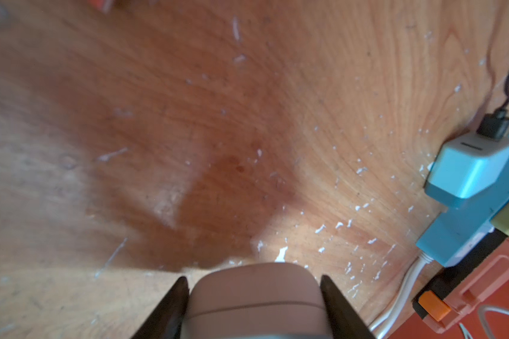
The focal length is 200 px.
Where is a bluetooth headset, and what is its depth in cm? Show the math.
Position in the image: (254, 297)
Endpoints: (186, 310), (325, 310)
Size in pixels = 325 - 186 = 139 px
Physical size: about 5.3 cm
Depth = focal length * physical size / size in pixels = 200 * 5.3 / 139 = 7.6 cm
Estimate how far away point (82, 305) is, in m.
0.086
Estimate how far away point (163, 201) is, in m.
0.078
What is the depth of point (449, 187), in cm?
15.0
